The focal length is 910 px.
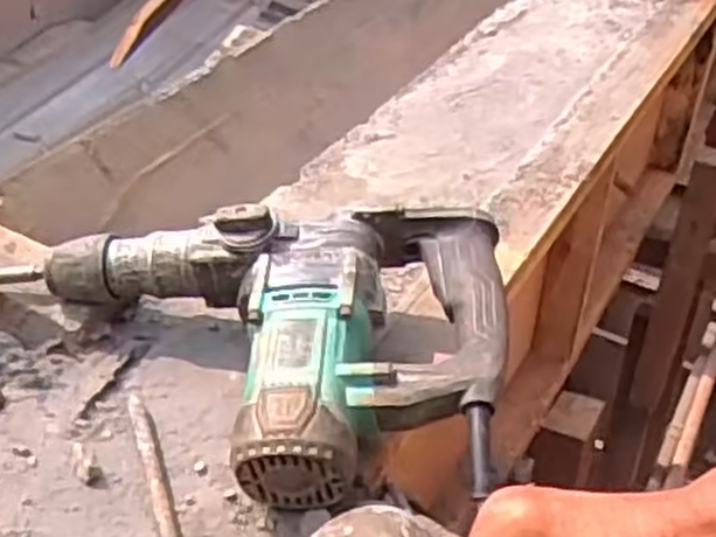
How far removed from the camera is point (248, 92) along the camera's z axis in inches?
50.64

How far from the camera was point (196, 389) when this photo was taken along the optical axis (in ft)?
2.345

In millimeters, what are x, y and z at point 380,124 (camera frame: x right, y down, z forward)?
(26, -167, 1044)

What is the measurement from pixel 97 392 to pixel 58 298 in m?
0.096

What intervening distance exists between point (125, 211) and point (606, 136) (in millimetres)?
589

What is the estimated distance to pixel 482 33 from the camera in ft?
4.130

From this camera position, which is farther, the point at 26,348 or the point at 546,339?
the point at 546,339

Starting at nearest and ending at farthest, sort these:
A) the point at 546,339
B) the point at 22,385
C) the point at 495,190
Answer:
the point at 22,385 → the point at 495,190 → the point at 546,339

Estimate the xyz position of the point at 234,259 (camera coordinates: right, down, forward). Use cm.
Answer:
(-9.4, -0.7, 69.4)

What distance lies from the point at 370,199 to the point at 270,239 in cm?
26.5

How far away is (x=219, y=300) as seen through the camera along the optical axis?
28.72 inches

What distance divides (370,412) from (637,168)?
3.637ft

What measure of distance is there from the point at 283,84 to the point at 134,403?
0.733 meters

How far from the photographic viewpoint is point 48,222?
1065 mm

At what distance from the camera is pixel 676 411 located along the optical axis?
261.0 centimetres

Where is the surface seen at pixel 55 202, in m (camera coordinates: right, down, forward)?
(-0.355, -0.078, 1.072)

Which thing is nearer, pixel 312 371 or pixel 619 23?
pixel 312 371

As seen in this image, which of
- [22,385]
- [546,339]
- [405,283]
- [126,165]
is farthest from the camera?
[546,339]

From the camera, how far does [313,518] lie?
0.606m

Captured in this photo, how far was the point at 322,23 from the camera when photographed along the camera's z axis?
140.3 centimetres

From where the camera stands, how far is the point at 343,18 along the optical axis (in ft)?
4.665

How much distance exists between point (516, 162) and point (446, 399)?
0.439 metres

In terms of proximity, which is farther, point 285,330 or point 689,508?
point 285,330
